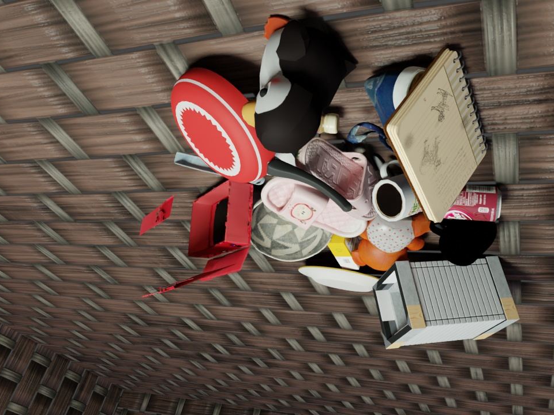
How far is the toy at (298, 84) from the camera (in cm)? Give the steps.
Endpoints: (284, 16), (284, 153)
Actual span: about 19.3 cm
Span in pixels = 153 - 16 = 137 px
Focal length: about 530 px
Depth = focal length * actual span / span in pixels = 530 * 19.3 / 137 = 74.7 cm
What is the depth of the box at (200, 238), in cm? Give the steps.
Endpoints: (252, 184), (143, 297)
Actual span: about 31.8 cm
Span in pixels = sqrt((252 - 143)^2 + (297 - 184)^2) = 157 px
Depth = focal length * actual span / span in pixels = 530 * 31.8 / 157 = 107.4 cm
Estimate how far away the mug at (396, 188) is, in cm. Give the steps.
Endpoints: (382, 164), (409, 216)
Actual span: about 10.5 cm
Span in pixels = sqrt((409 - 382)^2 + (216 - 164)^2) = 59 px
Depth = focal length * actual span / span in pixels = 530 * 10.5 / 59 = 94.3 cm
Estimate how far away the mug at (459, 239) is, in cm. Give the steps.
Endpoints: (429, 227), (497, 227)
Actual span: about 13.2 cm
Span in pixels = 497 - 429 = 68 px
Depth = focal length * actual span / span in pixels = 530 * 13.2 / 68 = 102.9 cm
